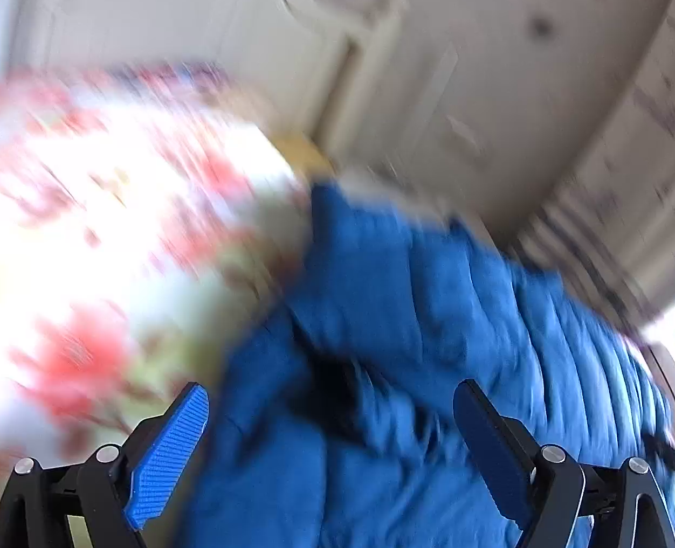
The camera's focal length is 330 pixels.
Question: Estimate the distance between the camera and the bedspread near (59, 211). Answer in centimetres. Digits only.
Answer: 14.9

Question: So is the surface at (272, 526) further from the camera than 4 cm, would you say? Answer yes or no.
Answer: yes

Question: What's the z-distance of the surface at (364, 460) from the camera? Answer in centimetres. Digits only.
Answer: 13.2

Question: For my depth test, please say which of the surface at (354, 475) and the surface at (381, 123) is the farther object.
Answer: surface at (381, 123)

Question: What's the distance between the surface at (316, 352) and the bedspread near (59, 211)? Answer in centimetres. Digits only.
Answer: 17.8

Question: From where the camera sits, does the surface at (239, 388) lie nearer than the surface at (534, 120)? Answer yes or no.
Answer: yes

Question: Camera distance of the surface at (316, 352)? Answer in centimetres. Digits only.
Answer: 16.1

